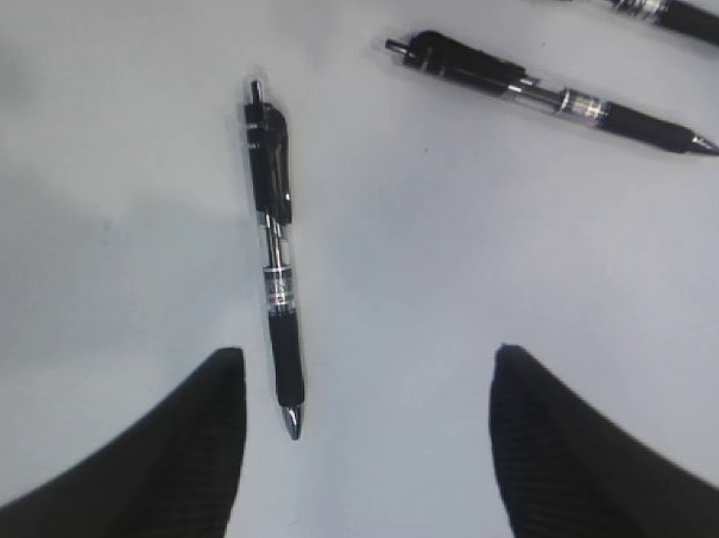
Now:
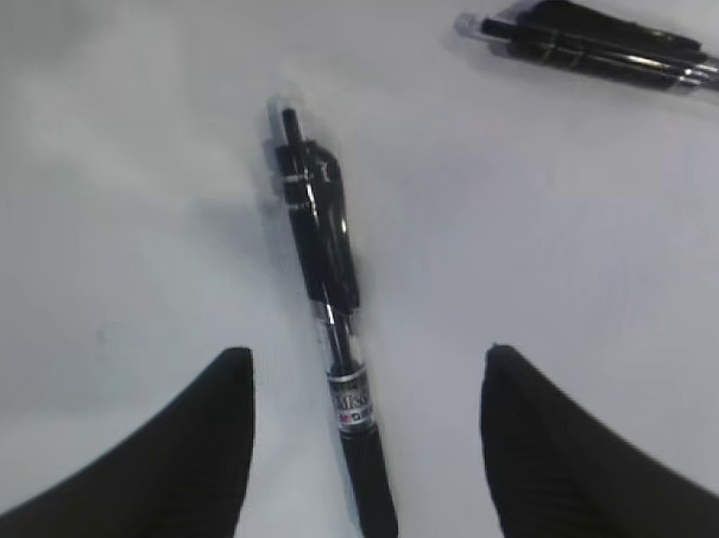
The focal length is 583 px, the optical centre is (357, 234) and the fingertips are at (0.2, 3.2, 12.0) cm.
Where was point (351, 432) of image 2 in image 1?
[276, 312]
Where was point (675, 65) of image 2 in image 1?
[507, 79]
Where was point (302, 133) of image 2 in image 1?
[262, 97]
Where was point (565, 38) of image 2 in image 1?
[435, 55]
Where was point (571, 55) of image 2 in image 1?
[439, 66]
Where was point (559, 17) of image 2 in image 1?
[432, 41]
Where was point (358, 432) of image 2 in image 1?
[281, 312]
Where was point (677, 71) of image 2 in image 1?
[508, 83]
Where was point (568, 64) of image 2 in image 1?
[438, 73]
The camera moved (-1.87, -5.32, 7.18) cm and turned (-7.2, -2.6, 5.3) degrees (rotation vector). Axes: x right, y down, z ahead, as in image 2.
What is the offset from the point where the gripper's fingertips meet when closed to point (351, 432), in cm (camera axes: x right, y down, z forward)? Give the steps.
In image 1: (276, 312)
Lens distortion: small
With the camera's turn undone = (276, 312) rotated by (7.2, 2.6, -5.3) degrees = (308, 244)
Parallax in y = 244 - 432 = -188 px
Pixels from centre = 244 - 234 = 10 px
Depth = (focal length * move down - pixels from centre * move ahead) / parallax = (583 * (-5.32) - 10 * 7.18) / (-188) = (-3101.56 - 71.8) / (-188) = -3173.36 / (-188) = 16.9 cm
Right of the camera = (x - centre x) * depth / focal length = (351 - 357) * 16.9 / 583 = -0.2 cm
Down from the camera = (y - centre y) * depth / focal length = (432 - 234) * 16.9 / 583 = 5.7 cm
From the fingertips = (right, down, depth) - fingertips = (-0.2, 5.7, 16.9) - (0.2, 3.2, 12.0) = (-0.4, 2.5, 4.9) cm
Between the fingers? no
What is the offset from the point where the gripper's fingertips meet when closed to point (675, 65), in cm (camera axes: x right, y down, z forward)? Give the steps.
In image 1: (507, 79)
Lens distortion: small
With the camera's turn undone = (507, 79) rotated by (7.2, 2.6, -5.3) degrees = (524, -21)
Parallax in x = 524 - 675 = -151 px
Pixels from centre = 524 - 357 = 167 px
Depth = (focal length * move right - pixels from centre * move ahead) / parallax = (583 * (-1.87) - 167 * 7.18) / (-151) = (-1090.21 - 1199.06) / (-151) = -2289.27 / (-151) = 15.2 cm
Right of the camera = (x - centre x) * depth / focal length = (675 - 357) * 15.2 / 583 = 8.3 cm
Down from the camera = (y - centre y) * depth / focal length = (65 - 234) * 15.2 / 583 = -4.4 cm
From the fingertips = (right, down, depth) - fingertips = (8.3, -4.4, 15.2) - (0.2, 3.2, 12.0) = (8.1, -7.6, 3.2) cm
Between the fingers? no
